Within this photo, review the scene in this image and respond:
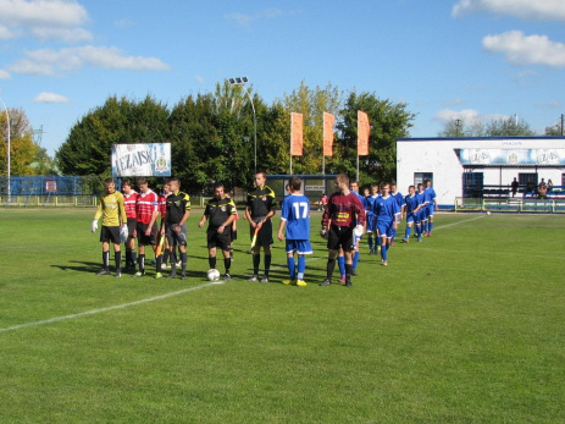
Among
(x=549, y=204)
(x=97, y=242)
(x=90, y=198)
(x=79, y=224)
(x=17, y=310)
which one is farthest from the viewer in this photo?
(x=90, y=198)

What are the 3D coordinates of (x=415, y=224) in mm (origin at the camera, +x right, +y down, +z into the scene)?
(4324, 397, 21446)

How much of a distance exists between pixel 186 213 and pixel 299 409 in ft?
26.2

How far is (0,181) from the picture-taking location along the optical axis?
6149 cm

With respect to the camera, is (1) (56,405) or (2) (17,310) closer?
(1) (56,405)

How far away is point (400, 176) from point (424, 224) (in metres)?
29.4

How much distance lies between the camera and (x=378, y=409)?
16.8 ft

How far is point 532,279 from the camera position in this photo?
12.6 metres

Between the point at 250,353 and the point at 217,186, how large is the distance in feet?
18.7

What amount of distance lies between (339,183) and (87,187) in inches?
1968

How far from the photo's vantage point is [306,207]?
1165cm

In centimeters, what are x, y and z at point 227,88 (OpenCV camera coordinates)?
(-578, -1296, 6837)

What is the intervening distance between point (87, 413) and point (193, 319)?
3.59 metres

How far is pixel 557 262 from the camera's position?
15.6m

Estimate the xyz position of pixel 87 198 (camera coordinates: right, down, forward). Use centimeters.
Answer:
(-1754, -121, 5788)

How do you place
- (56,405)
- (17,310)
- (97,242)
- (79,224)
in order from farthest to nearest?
(79,224), (97,242), (17,310), (56,405)

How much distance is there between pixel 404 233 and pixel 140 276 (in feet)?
40.8

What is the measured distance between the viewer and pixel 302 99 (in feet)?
218

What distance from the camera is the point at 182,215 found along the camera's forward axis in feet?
41.5

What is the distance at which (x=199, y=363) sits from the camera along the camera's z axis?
20.8 ft

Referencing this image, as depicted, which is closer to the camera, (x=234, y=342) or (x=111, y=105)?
(x=234, y=342)

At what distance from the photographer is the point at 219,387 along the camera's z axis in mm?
5602
